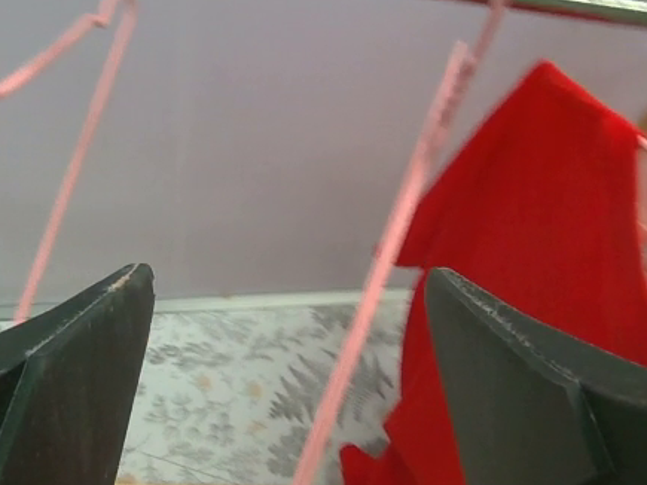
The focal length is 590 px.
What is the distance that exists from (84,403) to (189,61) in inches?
17.63

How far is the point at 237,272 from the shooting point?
0.734m

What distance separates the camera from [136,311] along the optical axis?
5.29 inches

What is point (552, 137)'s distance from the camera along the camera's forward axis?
1.228ft

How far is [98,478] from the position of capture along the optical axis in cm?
11.2

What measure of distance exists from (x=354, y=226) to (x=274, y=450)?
0.268 meters

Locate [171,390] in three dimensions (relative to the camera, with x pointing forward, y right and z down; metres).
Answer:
(0.652, -0.170, 0.164)

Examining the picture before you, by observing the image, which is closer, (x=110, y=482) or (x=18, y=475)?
(x=18, y=475)

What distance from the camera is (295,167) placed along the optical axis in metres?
0.621

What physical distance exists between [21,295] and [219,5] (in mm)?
436

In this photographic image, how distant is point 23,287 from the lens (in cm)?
67.5

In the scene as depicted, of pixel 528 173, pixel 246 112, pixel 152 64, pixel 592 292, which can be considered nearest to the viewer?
pixel 592 292

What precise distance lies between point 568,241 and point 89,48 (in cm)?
39.8

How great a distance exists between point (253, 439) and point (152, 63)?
40.1cm

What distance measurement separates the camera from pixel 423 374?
1.695 ft

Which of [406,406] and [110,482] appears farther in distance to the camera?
[406,406]

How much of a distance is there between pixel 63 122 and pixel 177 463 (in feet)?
1.180

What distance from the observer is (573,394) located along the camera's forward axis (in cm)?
7.6

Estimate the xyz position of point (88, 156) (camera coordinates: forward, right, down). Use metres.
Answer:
(0.558, -0.231, -0.084)

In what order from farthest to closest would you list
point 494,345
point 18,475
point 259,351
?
1. point 259,351
2. point 494,345
3. point 18,475

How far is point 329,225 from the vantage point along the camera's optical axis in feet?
2.303

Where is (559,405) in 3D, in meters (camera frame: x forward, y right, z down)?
(0.079, 0.031, 0.021)

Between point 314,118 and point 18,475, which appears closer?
point 18,475
